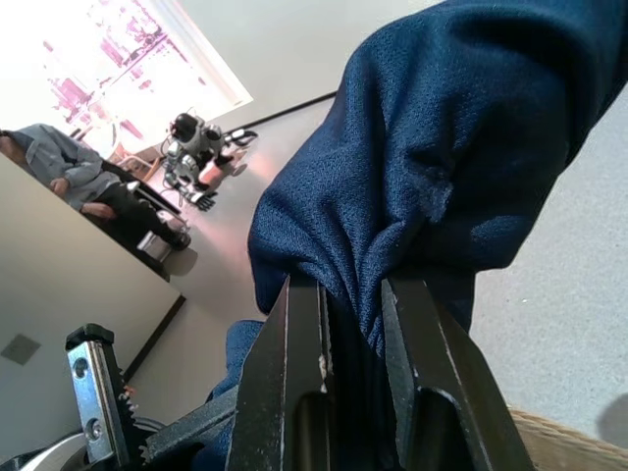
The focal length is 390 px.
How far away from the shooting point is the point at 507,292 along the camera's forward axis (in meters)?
0.855

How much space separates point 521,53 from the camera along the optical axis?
0.258 feet

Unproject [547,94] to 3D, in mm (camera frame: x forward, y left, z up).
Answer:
(79, -49, 29)

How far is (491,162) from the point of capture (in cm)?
8.3

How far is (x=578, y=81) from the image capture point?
80 millimetres

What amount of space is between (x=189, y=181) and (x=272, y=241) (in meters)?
2.242

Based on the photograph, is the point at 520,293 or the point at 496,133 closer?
the point at 496,133

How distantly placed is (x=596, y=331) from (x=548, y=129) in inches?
32.16

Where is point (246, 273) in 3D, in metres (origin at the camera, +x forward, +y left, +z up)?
(1.503, 0.255, -0.153)

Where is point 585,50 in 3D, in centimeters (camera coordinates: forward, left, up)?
(7.7, -5.6, 3.7)

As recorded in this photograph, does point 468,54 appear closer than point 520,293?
Yes

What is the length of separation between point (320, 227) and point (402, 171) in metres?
0.021

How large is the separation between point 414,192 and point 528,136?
28mm

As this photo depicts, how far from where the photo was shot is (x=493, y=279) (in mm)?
898

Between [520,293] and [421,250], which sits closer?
[421,250]

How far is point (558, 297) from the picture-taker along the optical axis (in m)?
0.785

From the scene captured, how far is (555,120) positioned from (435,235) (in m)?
0.035

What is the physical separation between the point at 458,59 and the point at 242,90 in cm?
255.0

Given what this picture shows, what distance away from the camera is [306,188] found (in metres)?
0.086

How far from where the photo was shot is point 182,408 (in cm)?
120.8

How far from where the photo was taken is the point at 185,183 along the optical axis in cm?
221.3
